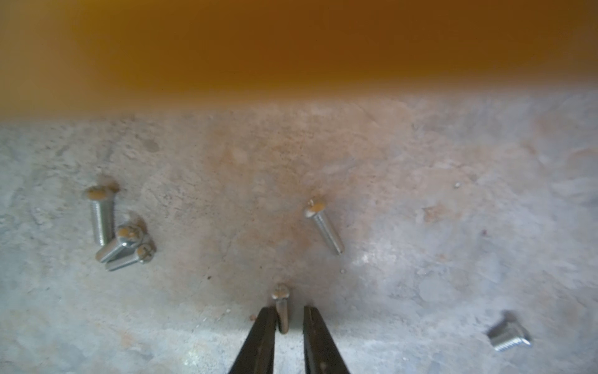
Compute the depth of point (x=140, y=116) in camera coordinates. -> 7.5 cm.
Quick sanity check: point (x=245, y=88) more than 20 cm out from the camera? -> No.
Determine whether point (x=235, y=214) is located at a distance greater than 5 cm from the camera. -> Yes.
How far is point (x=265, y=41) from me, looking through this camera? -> 6.6 cm.
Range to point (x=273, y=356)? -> 8.1 cm.
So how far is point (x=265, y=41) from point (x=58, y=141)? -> 8.7 cm.
